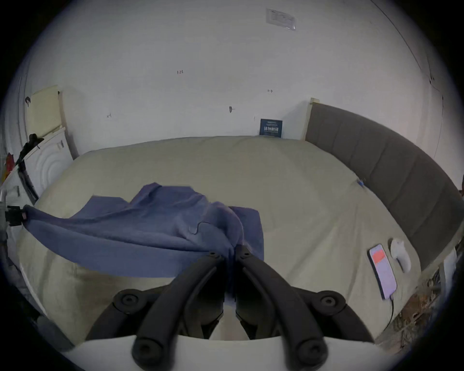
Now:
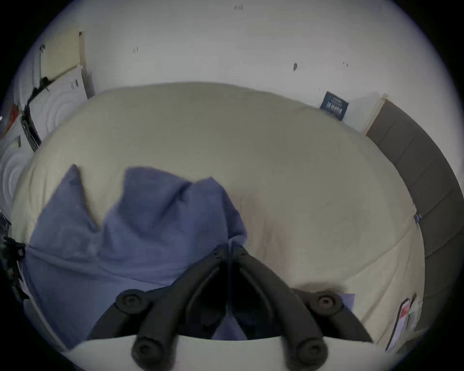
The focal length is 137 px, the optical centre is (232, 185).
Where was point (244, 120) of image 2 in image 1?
[192, 165]
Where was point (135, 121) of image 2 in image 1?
[123, 177]
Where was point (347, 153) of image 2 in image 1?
[272, 163]
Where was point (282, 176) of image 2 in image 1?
[212, 192]
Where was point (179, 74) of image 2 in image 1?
[146, 134]
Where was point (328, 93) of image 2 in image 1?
[262, 119]
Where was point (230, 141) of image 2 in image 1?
[183, 181]
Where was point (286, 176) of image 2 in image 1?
[215, 192]
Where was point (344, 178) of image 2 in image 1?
[262, 182]
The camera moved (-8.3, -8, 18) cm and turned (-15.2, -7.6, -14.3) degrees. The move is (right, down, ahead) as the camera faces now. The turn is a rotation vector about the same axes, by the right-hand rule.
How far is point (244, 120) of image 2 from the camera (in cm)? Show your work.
Same point in image 1: (192, 165)
Lens distortion: too large to triangulate
Depth ≈ 34.5 cm
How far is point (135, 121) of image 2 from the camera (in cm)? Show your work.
Same point in image 1: (123, 177)
Lens distortion: too large to triangulate
Depth ≈ 31.1 cm
